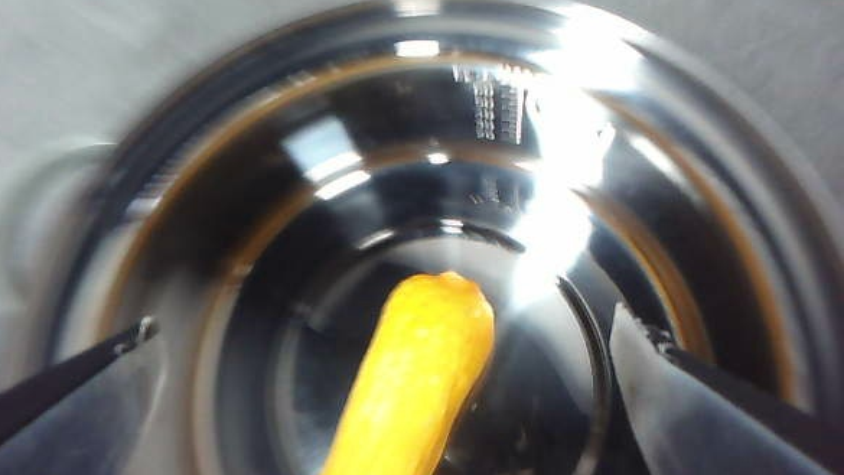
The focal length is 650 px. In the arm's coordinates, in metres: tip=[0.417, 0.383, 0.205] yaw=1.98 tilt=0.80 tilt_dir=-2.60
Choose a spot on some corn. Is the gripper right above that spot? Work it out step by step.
Corn: pixel (404, 409)
Where the gripper would land: (425, 396)
Error right in the picture ≈ -0.006 m
Error up in the picture ≈ -0.004 m
Picture right, in the arm's axes = (cos(yaw), sin(yaw)) = (cos(1.98), sin(1.98)) = (-0.398, 0.917)
Picture up, in the arm's axes = (-sin(yaw), cos(yaw)) = (-0.917, -0.398)
Move = error right × picture right + error up × picture up = -0.006 × (-0.398, 0.917) + (-0.004) × (-0.917, -0.398) = (0.006, -0.004) m
Target = tip + move = (0.417, 0.383) + (0.006, -0.004) = (0.423, 0.379) m
Length of the move = √(0.006² + (-0.004)²) = 0.007 m
Lined up (within 0.02 m)? 0.007 < 0.02, so yes
